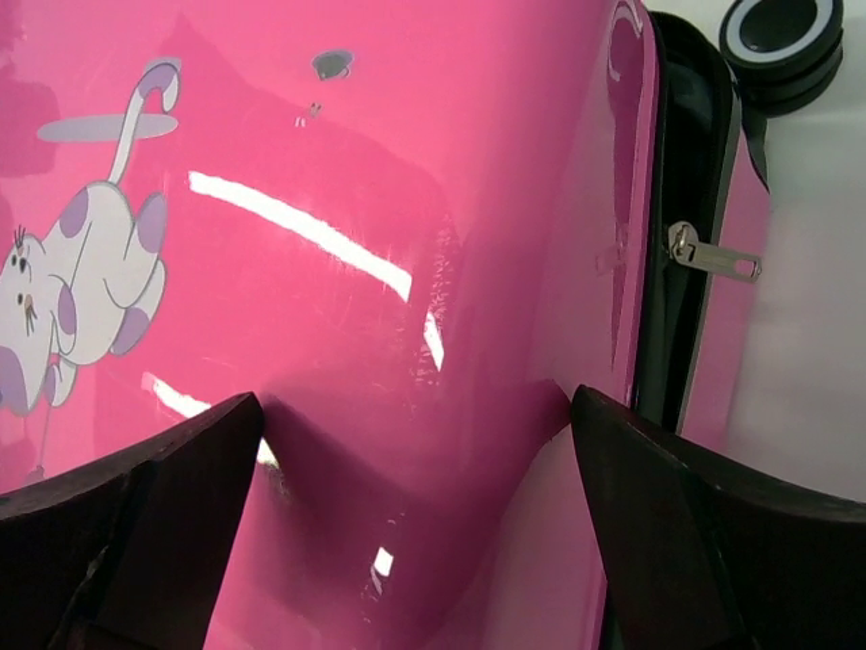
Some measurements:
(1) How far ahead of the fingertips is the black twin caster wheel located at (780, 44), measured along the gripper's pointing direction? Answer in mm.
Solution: 272 mm
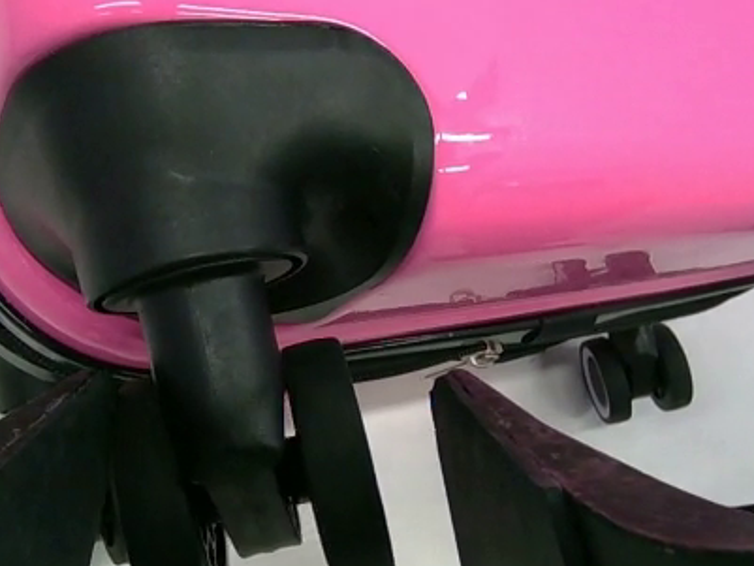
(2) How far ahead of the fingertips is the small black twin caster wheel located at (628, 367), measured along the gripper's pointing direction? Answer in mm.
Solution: 156 mm
